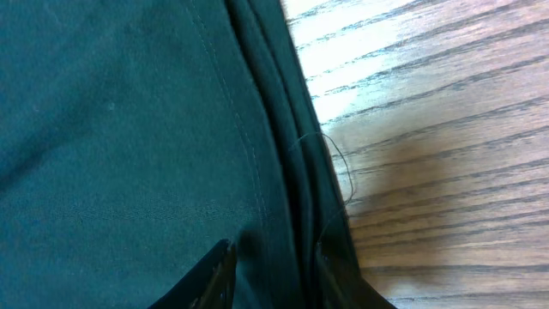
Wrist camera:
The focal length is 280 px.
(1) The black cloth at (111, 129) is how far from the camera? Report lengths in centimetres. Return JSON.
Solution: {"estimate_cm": 12.3}
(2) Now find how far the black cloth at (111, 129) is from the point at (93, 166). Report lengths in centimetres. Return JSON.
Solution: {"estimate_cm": 2.1}
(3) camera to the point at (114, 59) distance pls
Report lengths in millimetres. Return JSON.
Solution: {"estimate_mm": 116}
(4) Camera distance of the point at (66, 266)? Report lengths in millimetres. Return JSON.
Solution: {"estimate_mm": 140}
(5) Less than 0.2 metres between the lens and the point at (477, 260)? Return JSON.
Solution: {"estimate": true}
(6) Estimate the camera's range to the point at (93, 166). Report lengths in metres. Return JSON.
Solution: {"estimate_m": 0.128}
